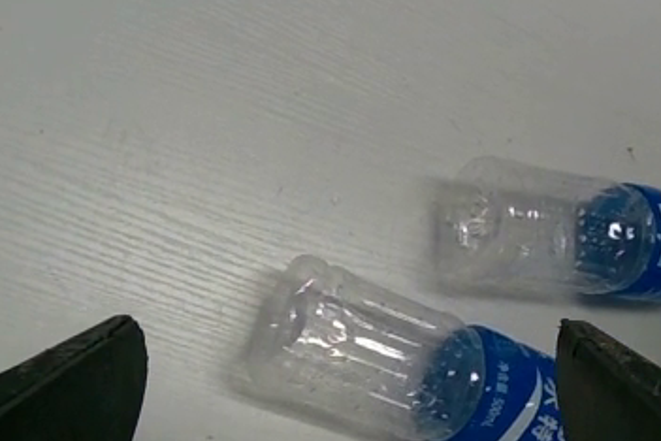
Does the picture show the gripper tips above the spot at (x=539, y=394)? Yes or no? Yes.
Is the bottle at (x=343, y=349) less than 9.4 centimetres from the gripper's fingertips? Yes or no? No.
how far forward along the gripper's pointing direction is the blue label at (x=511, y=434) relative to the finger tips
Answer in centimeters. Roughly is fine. 7 centimetres.
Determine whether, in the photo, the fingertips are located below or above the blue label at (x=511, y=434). Above.
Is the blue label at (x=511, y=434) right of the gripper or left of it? Right.
